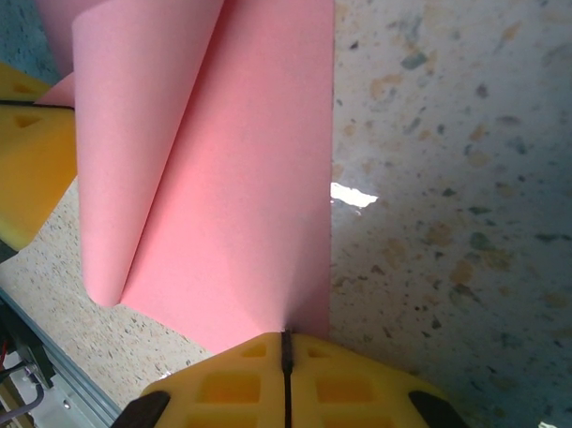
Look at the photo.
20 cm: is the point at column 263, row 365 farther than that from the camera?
no
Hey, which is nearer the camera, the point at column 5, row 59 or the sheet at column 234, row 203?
the sheet at column 234, row 203
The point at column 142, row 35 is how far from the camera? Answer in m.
0.063 m
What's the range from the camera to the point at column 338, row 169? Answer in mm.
65 mm
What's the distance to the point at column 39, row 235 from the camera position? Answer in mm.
198 mm
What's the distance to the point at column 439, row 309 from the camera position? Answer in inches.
2.5 in
